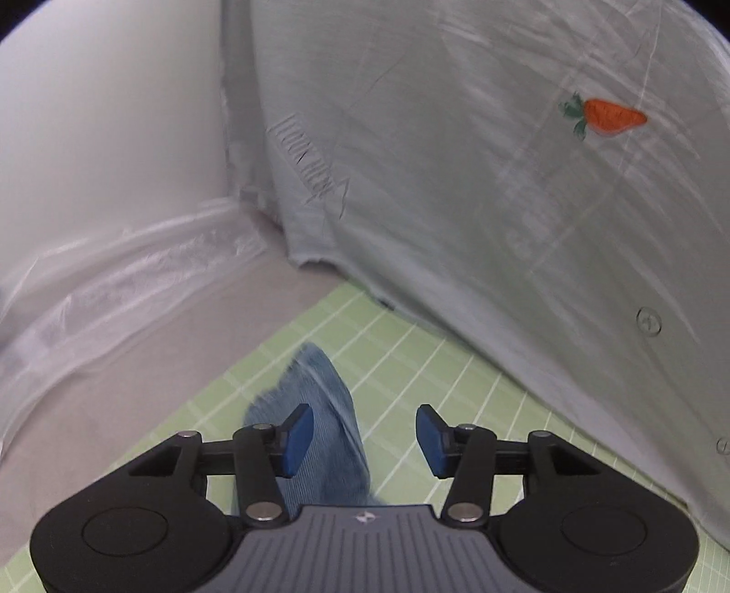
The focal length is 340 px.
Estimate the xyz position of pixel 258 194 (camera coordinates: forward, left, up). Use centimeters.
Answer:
(44.2, 15.2, 19.0)

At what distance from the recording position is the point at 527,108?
8.41 inches

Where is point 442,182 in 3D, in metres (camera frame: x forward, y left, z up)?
(0.305, -0.074, 0.142)

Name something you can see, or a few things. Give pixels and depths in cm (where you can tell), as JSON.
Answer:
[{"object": "green grid mat", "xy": [433, 378], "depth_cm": 34.4}, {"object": "blue denim garment", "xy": [326, 411]}]

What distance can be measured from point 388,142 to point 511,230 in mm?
152

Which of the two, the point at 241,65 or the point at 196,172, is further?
the point at 196,172

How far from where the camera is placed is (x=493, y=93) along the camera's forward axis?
223mm

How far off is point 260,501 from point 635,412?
0.40m

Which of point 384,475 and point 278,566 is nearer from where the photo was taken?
point 278,566

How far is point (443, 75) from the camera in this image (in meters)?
0.24

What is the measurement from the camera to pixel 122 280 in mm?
322

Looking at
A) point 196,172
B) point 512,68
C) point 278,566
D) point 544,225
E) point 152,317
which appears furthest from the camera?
point 196,172

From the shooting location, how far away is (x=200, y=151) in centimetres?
39.9

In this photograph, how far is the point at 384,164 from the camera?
1.080 feet

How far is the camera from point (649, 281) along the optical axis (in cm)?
21.8

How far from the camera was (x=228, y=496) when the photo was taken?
0.23m

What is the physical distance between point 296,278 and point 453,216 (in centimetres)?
20.2

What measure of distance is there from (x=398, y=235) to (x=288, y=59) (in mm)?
252
